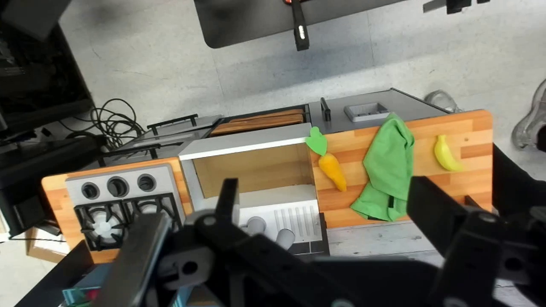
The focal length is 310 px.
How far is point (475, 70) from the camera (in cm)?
119.4
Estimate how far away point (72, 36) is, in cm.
136.8
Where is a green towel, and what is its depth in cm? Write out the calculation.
Pixel: (389, 166)
Opposite edges: (376, 219), (402, 120)
Size in pixels = sqrt((402 - 376)^2 + (219 - 120)^2) = 102 px
Physical size: about 24.7 cm
Depth = focal length * physical size / size in pixels = 310 * 24.7 / 102 = 75.1 cm
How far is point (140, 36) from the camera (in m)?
1.330
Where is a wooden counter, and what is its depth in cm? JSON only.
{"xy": [473, 132], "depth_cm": 69.1}
